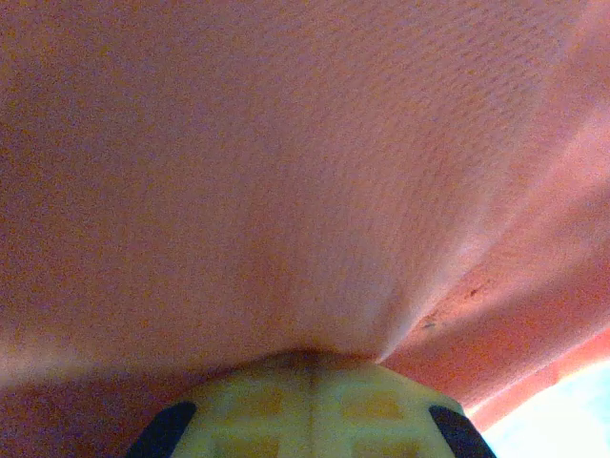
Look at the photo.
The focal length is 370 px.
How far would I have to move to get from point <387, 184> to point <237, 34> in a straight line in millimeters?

38mm

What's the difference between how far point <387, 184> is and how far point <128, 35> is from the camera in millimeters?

23mm

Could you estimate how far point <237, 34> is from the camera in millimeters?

54mm

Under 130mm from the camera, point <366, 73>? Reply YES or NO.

YES

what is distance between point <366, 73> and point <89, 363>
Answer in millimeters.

72mm

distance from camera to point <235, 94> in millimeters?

58mm

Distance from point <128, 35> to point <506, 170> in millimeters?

78mm

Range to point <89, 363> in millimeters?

67mm

